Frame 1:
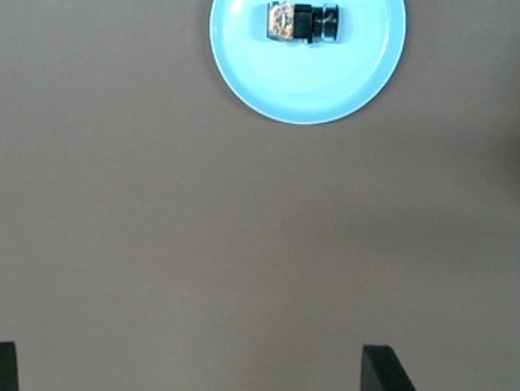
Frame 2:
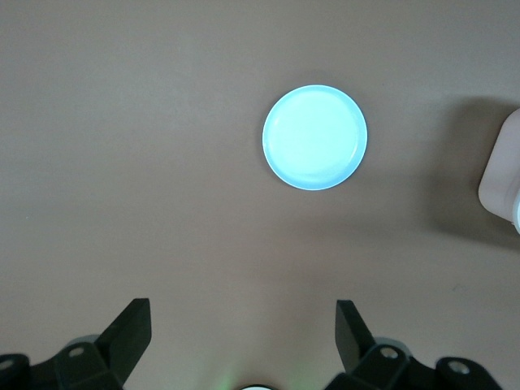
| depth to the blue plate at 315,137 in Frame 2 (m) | 0.571 |
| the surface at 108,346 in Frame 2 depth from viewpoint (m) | 0.114 |
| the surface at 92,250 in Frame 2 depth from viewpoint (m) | 0.651 |
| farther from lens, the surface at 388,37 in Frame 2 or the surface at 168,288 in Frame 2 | surface at 168,288 in Frame 2 |
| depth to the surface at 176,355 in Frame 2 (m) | 0.692 |
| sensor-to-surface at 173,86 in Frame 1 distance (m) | 0.587 |
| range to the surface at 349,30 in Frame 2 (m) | 0.538 |
